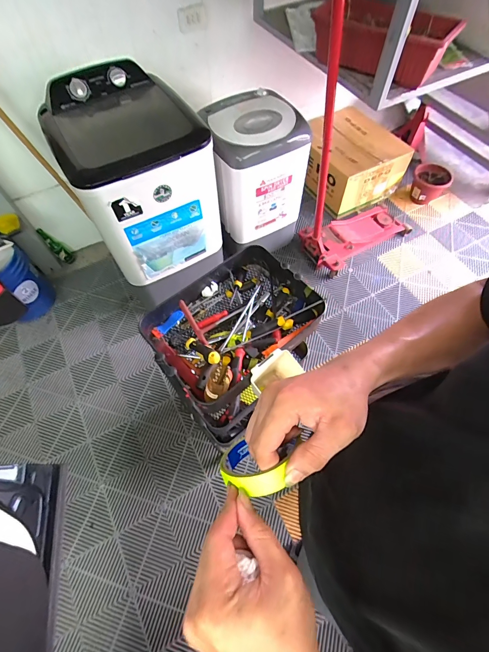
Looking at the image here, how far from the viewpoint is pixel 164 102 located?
46.85 inches

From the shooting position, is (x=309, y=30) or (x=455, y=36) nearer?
(x=455, y=36)

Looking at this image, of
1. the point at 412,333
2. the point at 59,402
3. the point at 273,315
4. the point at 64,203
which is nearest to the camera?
the point at 412,333

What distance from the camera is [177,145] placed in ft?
3.335

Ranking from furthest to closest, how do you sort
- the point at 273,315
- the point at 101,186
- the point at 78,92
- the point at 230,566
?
1. the point at 78,92
2. the point at 101,186
3. the point at 273,315
4. the point at 230,566

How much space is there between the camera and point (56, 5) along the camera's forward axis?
46.30 inches

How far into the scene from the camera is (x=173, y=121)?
1.221 metres

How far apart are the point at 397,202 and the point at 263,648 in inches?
90.78

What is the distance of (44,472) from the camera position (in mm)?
999

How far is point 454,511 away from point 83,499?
1.472m

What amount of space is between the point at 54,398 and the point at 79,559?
0.672m

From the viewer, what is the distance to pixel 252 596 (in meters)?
0.211

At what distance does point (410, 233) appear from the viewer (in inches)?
75.17

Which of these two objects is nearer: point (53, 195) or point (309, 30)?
point (309, 30)

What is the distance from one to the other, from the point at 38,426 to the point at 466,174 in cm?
292.3

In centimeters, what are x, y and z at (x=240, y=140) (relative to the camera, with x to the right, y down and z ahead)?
(-1.7, -75.4, 130.0)

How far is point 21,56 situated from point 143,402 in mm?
1474

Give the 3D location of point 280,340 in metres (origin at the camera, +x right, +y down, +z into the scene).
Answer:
(0.091, 0.038, 0.812)

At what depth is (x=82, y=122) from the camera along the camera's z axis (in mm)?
1207

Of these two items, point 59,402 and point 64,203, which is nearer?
point 59,402

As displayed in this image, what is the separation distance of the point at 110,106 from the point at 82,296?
3.148ft

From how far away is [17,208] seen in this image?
1.625 meters

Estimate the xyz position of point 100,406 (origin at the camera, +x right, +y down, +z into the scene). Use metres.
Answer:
(-0.666, 0.373, 1.479)
